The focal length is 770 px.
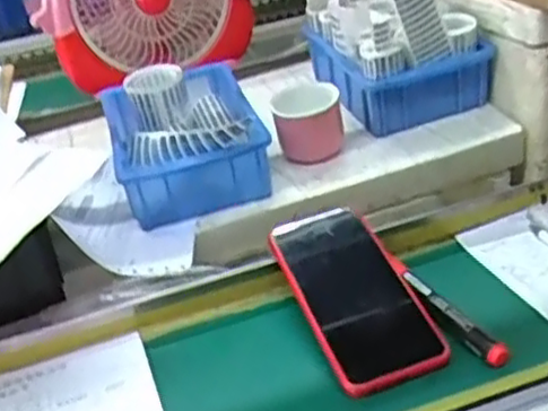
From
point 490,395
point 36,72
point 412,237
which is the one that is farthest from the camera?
point 36,72

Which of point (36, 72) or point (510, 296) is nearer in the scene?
point (510, 296)

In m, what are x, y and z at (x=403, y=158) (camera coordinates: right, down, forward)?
(0.113, -0.041, 0.671)

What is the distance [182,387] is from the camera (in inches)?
20.82

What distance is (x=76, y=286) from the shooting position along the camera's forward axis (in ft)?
1.97

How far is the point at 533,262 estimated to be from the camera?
1.938 feet

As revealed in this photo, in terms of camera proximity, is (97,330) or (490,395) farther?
(97,330)

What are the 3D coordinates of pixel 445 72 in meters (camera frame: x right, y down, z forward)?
(0.149, -0.115, 0.674)

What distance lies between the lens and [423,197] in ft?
2.23

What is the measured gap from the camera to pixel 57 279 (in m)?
0.57

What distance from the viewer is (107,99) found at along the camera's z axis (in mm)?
746

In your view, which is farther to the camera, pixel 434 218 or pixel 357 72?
pixel 357 72

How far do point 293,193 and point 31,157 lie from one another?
8.58 inches

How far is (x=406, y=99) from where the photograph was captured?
687mm

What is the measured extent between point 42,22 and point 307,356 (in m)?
0.54

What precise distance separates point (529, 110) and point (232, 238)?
0.27m

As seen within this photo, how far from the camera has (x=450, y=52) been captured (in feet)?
2.20

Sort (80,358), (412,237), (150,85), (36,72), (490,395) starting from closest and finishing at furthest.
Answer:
1. (490,395)
2. (80,358)
3. (412,237)
4. (150,85)
5. (36,72)

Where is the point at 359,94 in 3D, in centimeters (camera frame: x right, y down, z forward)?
(7.9, -10.2, 71.3)

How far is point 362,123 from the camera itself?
733 millimetres

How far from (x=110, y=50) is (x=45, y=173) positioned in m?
0.42

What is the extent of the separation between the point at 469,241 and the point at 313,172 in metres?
0.15

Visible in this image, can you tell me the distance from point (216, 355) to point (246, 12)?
0.52 metres
